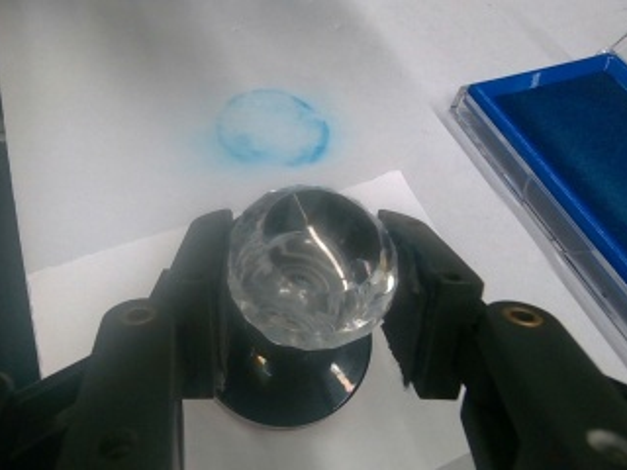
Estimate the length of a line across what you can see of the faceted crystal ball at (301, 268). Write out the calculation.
Real size ≈ 2.9 cm
Edges: (228, 268), (396, 268)
Size in pixels = 396 − 228 = 168 px
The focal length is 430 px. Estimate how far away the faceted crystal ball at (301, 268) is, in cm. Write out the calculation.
Depth = focal length × real size / size in pixels = 430 × 2.9 / 168 = 7.4 cm
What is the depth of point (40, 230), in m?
0.15
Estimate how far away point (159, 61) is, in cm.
20.1
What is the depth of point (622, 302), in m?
0.15
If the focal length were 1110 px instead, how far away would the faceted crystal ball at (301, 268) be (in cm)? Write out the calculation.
Depth = focal length × real size / size in pixels = 1110 × 2.9 / 168 = 19.2 cm
